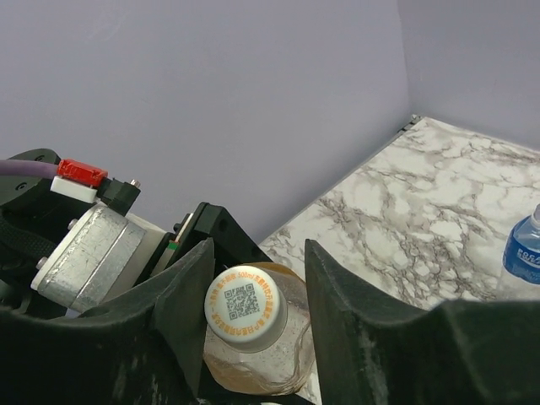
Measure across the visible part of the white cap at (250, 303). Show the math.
Actual span ≈ 2.7 cm
Opposite edges: (218, 336), (273, 281)
Span in pixels = √((273 - 218)² + (336 - 281)²) = 78 px
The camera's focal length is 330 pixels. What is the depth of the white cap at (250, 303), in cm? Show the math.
Distance from the camera = focal length × actual span / span in pixels = 330 × 2.7 / 78 = 11.4 cm
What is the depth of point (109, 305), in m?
0.080
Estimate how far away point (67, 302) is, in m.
0.147
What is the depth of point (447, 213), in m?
0.639
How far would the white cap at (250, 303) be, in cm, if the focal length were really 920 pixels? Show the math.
Distance from the camera = focal length × actual span / span in pixels = 920 × 2.7 / 78 = 31.8 cm
